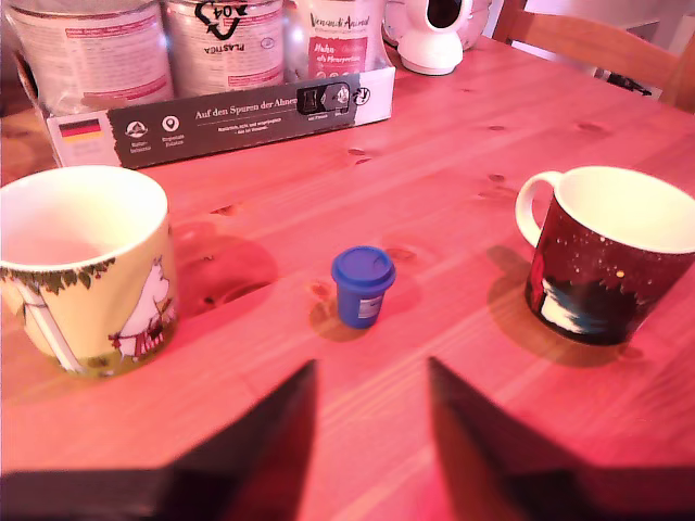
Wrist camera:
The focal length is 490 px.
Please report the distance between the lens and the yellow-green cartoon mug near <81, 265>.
20.0 centimetres
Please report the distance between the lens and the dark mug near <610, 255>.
24.8 centimetres
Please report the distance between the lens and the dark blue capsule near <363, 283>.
26.2 centimetres
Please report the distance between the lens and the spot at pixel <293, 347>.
27.6 centimetres
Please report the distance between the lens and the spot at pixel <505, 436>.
8.5 centimetres
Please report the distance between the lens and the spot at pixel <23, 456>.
21.8 centimetres
